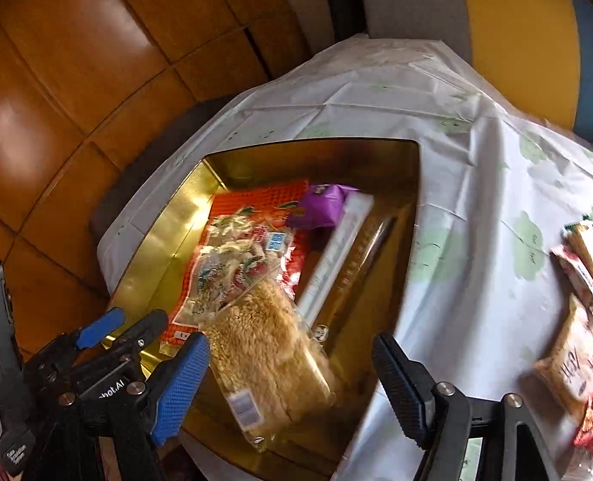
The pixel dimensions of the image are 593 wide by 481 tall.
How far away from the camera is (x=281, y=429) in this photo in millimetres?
137

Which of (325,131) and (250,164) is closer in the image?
(250,164)

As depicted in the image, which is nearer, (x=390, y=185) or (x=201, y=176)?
(x=390, y=185)

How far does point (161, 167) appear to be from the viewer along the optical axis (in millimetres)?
526

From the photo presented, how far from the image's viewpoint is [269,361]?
156 mm

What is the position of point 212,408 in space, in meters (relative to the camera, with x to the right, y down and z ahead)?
(-0.071, 0.141, 0.181)

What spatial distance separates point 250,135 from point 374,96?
0.22 m

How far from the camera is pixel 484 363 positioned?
133 mm

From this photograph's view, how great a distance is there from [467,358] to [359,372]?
7.9 centimetres

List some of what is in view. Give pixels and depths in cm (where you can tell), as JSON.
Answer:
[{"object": "gold tin box", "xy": [159, 242], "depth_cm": 29.6}, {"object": "small purple packet", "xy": [321, 205], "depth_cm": 22.6}, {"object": "tablecloth", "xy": [467, 203], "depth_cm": 21.2}, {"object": "red-and-orange candy bag", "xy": [252, 229], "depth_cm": 26.7}, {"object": "long clear packet", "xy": [351, 246]}]

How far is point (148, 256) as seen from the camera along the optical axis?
284mm

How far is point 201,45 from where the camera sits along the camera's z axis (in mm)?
762

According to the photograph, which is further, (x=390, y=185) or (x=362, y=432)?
(x=390, y=185)

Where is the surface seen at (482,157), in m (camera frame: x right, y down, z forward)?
(0.201, -0.094, 0.224)

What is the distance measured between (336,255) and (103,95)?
892 mm

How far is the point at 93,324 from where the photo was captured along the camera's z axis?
176mm

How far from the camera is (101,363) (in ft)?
0.36

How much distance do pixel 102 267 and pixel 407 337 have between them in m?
0.50
